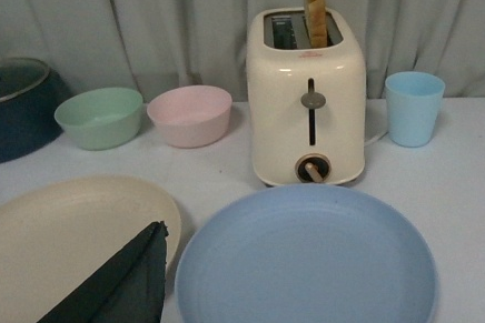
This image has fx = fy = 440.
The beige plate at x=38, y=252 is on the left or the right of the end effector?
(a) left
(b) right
(a)
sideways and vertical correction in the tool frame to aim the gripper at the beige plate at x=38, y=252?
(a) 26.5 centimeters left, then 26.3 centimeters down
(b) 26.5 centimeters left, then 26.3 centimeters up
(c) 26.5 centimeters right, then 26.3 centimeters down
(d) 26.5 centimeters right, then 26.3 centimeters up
(a)
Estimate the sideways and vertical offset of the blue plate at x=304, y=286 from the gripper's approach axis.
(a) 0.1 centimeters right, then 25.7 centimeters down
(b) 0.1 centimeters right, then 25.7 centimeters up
(a)
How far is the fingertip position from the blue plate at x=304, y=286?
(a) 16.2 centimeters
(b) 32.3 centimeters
(b)
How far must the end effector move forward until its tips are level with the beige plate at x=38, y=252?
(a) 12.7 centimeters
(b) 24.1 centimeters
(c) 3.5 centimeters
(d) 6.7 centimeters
(b)
